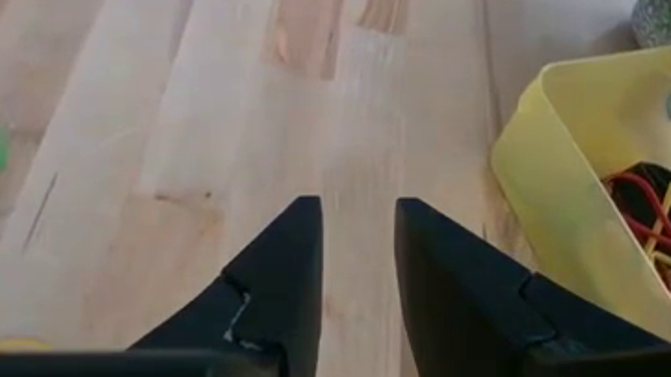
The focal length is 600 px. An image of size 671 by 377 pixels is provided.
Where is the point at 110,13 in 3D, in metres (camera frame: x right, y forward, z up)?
(-0.121, 0.315, 0.094)

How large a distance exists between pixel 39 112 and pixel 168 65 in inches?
2.65

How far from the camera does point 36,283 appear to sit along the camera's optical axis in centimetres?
24.4

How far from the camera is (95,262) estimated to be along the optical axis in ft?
0.836

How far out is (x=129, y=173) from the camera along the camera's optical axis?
277mm

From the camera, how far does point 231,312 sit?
0.066 meters

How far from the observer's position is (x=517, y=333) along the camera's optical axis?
0.066 metres

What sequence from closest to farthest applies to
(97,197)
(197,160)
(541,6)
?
(97,197) → (197,160) → (541,6)

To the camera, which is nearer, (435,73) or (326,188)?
(326,188)

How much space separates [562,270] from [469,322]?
0.248m

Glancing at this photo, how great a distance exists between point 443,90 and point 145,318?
0.209 m

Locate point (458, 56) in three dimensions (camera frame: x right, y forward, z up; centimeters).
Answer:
(7.6, 37.6, 8.3)

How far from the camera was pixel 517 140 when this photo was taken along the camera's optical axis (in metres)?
0.311

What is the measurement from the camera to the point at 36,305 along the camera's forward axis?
0.790ft

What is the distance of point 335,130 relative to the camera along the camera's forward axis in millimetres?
323

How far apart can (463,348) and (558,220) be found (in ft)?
0.774

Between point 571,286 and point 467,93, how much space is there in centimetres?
12.6

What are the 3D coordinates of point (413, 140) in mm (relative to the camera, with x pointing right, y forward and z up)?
(43, 335, 27)

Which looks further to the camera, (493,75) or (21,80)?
(493,75)

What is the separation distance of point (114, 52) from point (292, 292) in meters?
0.270

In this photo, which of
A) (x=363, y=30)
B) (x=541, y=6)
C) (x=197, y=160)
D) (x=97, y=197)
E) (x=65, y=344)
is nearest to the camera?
(x=65, y=344)

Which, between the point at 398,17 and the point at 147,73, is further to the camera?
the point at 398,17

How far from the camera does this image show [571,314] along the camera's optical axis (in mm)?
70
